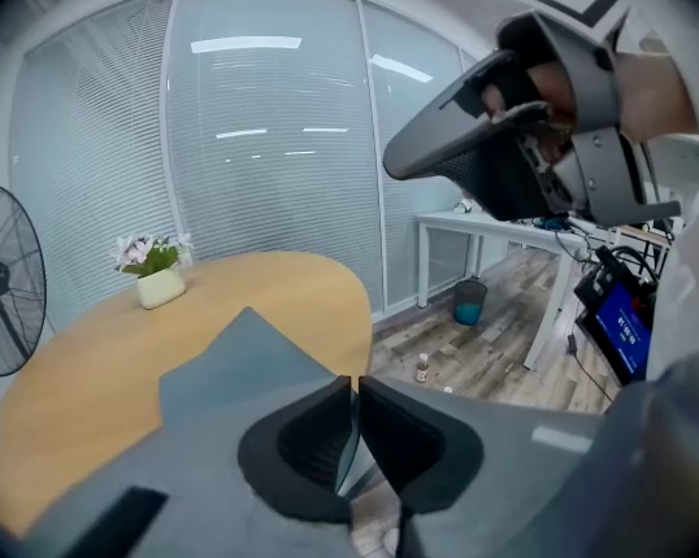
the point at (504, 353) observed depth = 95 cm
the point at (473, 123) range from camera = 7 cm
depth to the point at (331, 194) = 101 cm
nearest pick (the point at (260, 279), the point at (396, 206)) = the point at (260, 279)
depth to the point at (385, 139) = 104 cm
